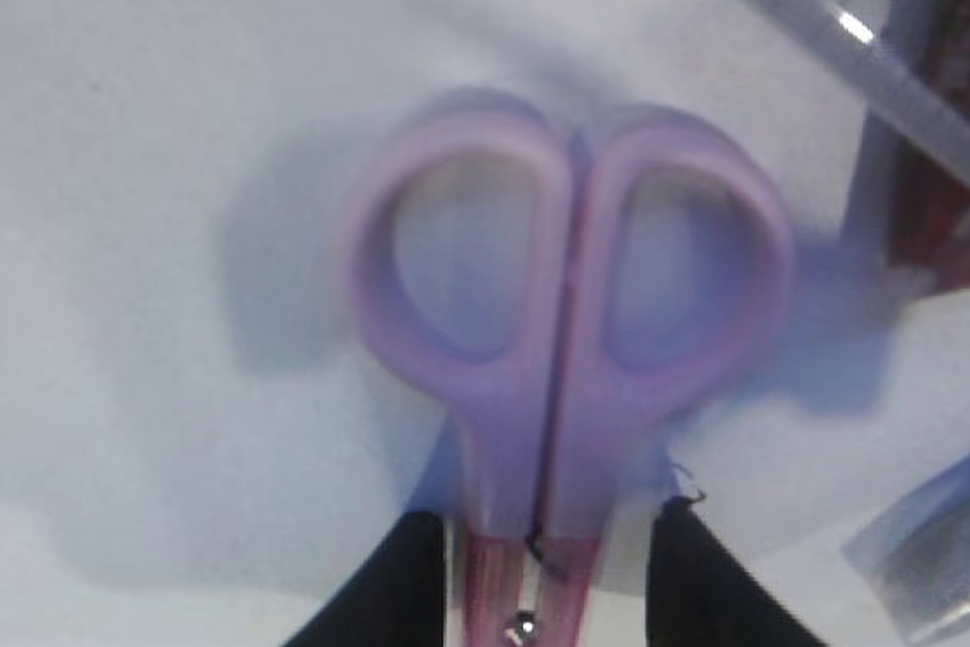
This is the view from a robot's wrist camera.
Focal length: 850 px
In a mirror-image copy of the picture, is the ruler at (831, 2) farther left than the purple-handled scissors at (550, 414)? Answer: Yes
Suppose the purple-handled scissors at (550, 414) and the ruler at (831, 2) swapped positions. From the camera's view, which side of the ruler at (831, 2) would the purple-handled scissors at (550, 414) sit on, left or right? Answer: Right
